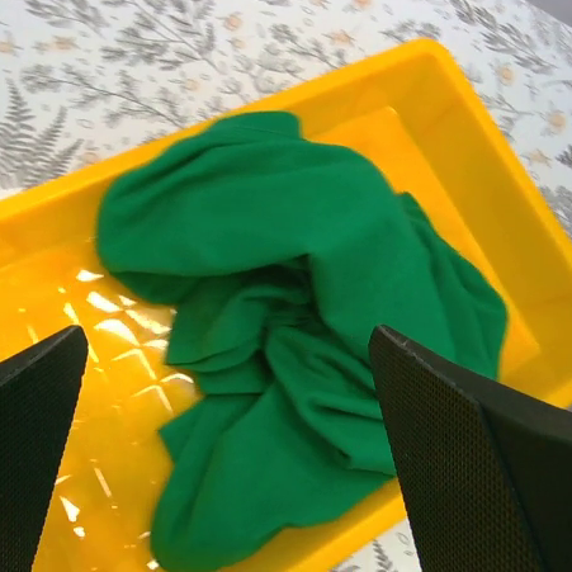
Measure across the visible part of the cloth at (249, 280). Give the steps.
Actual span: about 21.3 cm
Opposite edges: (177, 143), (364, 496)
Apparent span = sqrt((364 - 177)^2 + (496 - 143)^2) = 399 px
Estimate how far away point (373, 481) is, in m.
0.268
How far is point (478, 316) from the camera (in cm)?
31.2
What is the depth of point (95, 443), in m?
0.298
